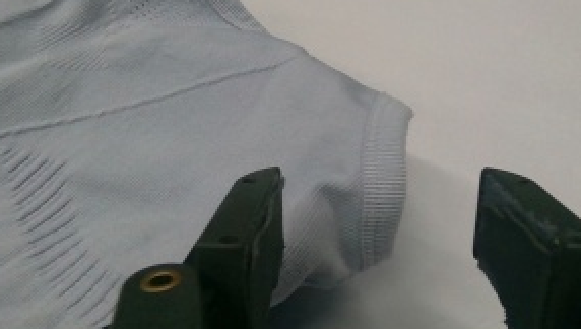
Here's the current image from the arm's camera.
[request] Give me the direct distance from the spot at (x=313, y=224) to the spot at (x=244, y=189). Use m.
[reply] 0.030 m.
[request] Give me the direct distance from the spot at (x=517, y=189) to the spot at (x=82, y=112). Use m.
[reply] 0.162 m.
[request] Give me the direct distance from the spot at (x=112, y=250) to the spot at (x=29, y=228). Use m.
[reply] 0.038 m.
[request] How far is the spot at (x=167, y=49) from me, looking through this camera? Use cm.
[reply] 18.6 cm.
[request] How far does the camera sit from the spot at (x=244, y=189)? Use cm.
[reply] 9.0 cm.
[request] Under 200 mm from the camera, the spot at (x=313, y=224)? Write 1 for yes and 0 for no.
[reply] 1
